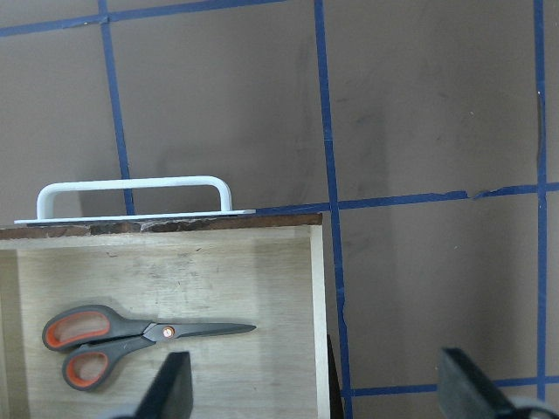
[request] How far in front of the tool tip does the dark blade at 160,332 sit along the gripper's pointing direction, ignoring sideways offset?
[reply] Roughly 0.213 m.
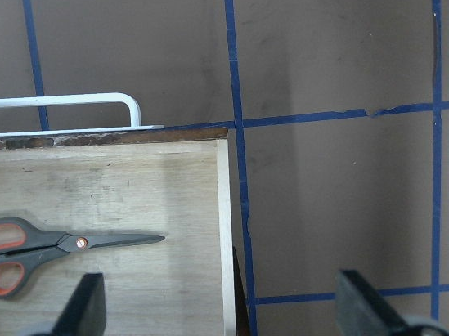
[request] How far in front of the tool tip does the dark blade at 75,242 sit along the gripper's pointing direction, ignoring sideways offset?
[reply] Roughly 0.208 m.
